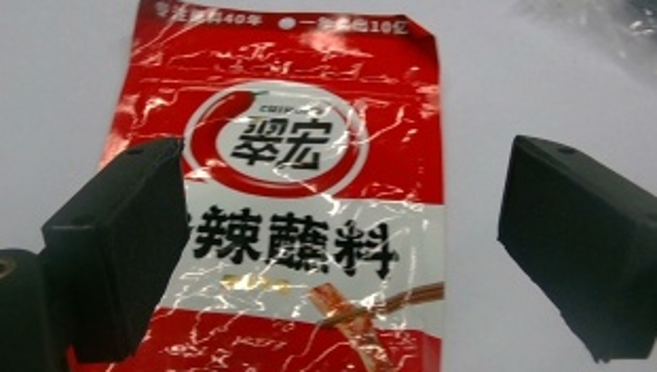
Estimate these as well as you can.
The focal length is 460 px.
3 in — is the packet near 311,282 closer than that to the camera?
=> No.
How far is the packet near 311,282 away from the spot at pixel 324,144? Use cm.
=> Best guess: 6.7 cm.
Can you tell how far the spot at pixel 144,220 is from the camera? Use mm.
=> Maybe 85 mm.
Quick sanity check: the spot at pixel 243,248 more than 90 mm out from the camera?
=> Yes.
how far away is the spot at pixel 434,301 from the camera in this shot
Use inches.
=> It's about 7.3 in away.
